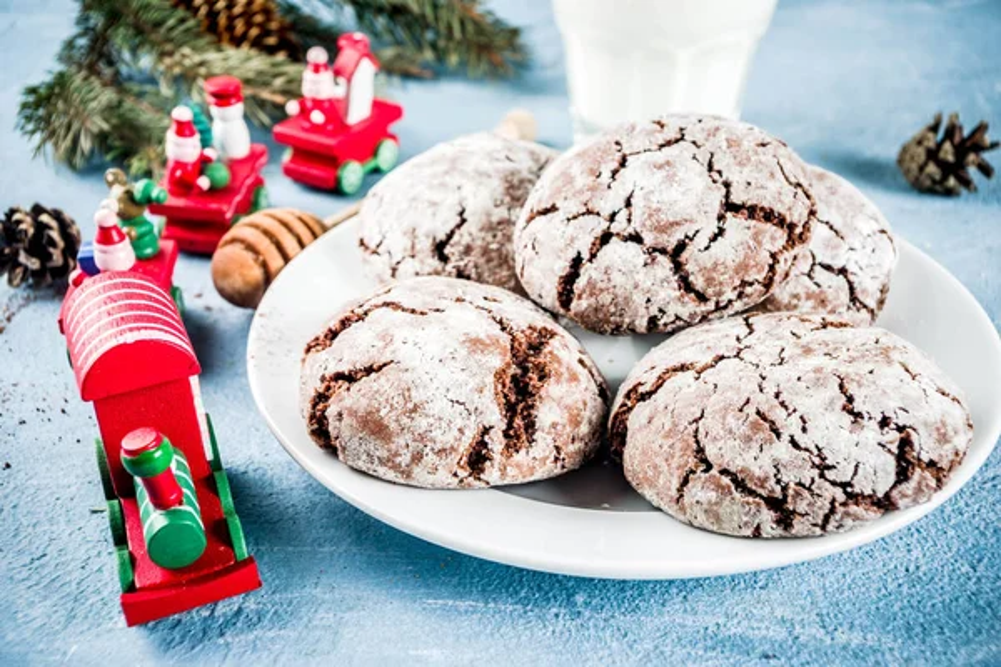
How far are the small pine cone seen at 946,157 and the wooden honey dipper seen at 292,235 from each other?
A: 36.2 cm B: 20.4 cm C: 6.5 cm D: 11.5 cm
B
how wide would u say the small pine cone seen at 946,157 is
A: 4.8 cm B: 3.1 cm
B
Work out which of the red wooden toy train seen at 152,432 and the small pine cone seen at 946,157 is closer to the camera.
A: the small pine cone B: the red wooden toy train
B
